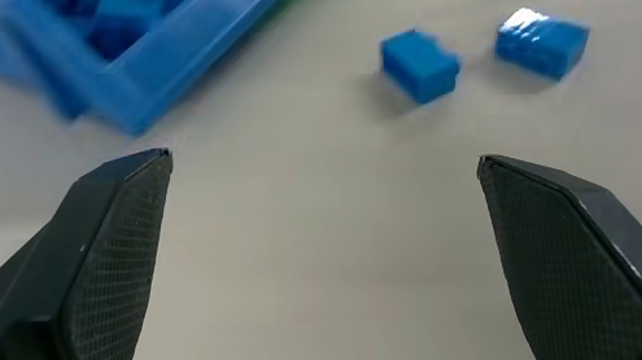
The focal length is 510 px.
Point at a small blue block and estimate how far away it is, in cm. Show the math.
Pixel: (424, 70)
Edges: (392, 37), (449, 92)
Size in pixels = √((449 − 392)² + (92 − 37)²) = 79 px
Physical size ≈ 3.6 cm
Distance from the camera = focal length × physical size ÷ size in pixels = 510 × 3.6 ÷ 79 = 23.2 cm
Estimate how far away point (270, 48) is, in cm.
26.7
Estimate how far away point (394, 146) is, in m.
0.203
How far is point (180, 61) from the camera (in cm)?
21.6
